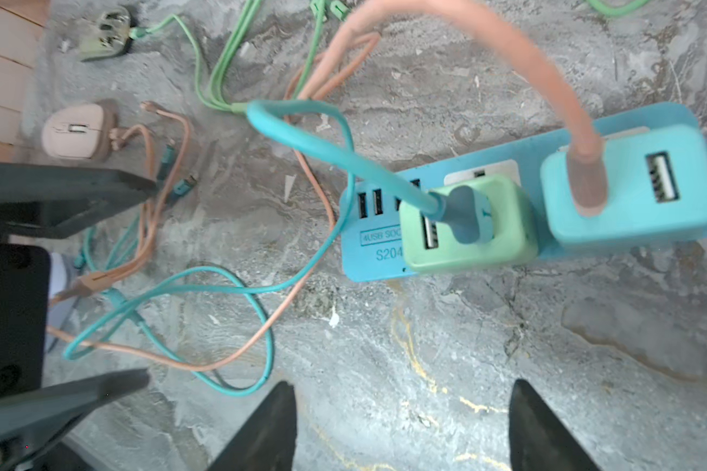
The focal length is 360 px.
The green charger block on the left side of the tool? True or false? -> false
quick one: wrist camera frame, up or down for the fingers to point at the green charger block -> up
If the end effector travels 4 cm straight along where it's pointed, does it stop short of the green charger block? True or false? -> false
